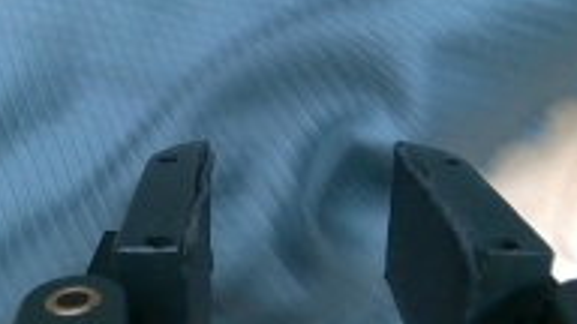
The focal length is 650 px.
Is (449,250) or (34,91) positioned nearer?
(449,250)

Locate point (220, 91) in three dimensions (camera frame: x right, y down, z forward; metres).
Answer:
(-0.014, -0.014, 0.134)

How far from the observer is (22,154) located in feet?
0.428

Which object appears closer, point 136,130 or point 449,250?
point 449,250

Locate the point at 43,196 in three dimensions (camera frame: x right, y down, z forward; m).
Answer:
(-0.049, 0.007, 0.126)

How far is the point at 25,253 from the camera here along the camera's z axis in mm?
120

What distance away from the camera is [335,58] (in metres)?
0.131

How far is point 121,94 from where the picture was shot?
0.140 metres

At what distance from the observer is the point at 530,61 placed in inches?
5.54

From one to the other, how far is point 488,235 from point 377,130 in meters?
0.054

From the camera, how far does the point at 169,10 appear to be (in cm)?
14.8

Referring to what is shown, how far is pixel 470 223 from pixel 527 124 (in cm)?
8.4

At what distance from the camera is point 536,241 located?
7.8cm

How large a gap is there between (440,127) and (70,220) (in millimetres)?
76

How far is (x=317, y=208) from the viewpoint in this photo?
126 mm

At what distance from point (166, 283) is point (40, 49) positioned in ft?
0.270

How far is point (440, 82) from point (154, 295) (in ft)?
0.265

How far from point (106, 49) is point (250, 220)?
0.052 meters

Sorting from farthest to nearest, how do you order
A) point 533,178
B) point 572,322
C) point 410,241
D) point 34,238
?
1. point 533,178
2. point 34,238
3. point 410,241
4. point 572,322

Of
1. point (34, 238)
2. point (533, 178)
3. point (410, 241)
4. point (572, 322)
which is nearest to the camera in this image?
point (572, 322)

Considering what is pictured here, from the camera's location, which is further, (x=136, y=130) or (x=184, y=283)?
(x=136, y=130)

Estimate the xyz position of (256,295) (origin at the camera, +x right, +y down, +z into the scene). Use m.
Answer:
(-0.006, 0.025, 0.122)

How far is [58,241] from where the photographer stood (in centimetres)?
12.2
